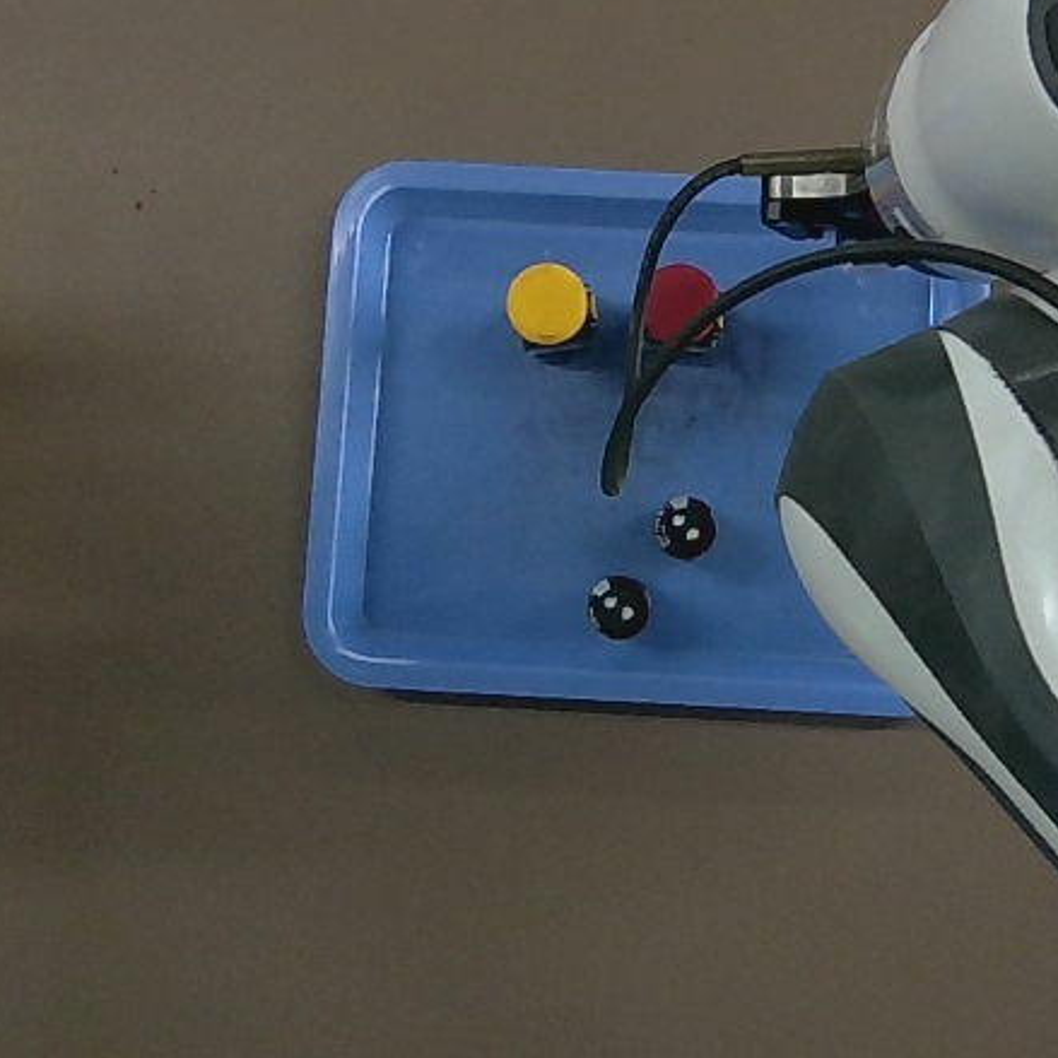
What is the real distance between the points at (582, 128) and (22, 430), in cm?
32.8
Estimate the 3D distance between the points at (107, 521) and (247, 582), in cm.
7.9
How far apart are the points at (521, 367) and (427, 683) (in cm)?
16.6
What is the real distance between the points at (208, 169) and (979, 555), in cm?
59.1
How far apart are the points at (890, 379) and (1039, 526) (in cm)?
5.4
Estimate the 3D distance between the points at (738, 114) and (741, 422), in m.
0.17
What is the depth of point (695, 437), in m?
0.85
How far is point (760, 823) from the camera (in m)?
0.83
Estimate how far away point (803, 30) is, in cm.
87.8
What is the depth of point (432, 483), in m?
0.85
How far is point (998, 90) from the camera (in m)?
0.40
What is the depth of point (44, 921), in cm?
82.0
